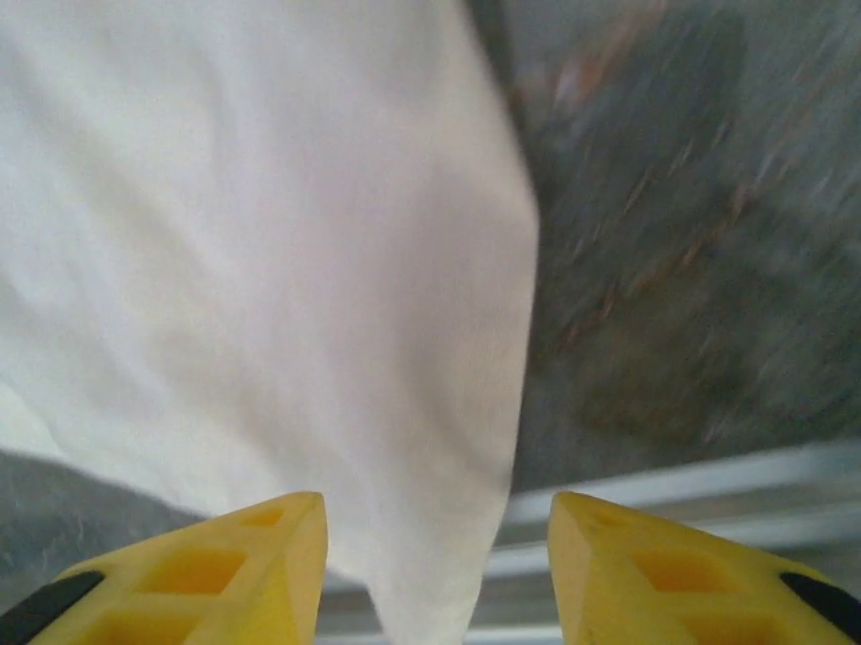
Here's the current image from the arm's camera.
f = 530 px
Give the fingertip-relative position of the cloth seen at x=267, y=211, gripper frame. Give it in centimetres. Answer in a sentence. Measured from the fingertips in the gripper frame, the cloth seen at x=267, y=211 lies 3.6 centimeters to the left, 4.5 centimeters up and 4.0 centimeters forward.
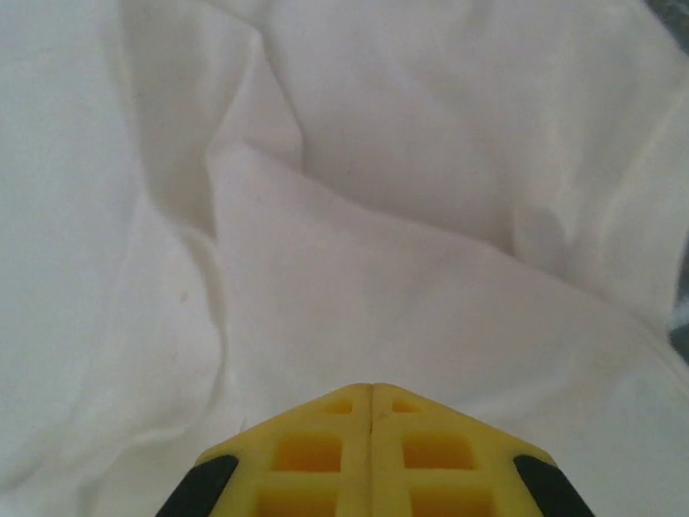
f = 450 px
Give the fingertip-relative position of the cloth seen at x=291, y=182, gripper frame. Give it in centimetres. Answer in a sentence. Measured from the fingertips in the gripper frame, the cloth seen at x=291, y=182 lies 2.7 centimeters to the left, 2.5 centimeters up and 6.8 centimeters forward.
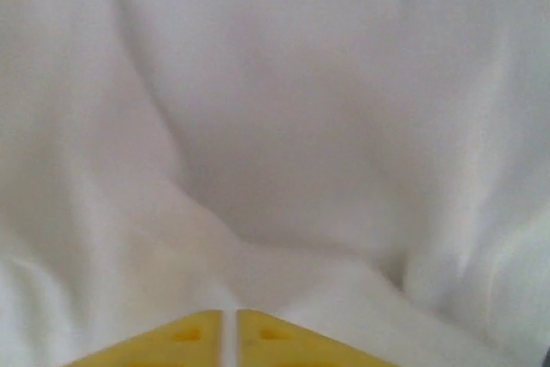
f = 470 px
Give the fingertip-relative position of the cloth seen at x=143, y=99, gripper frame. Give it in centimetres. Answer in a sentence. Measured from the fingertips in the gripper frame, the cloth seen at x=143, y=99 lies 2.2 centimeters to the left, 3.4 centimeters up and 4.2 centimeters forward.
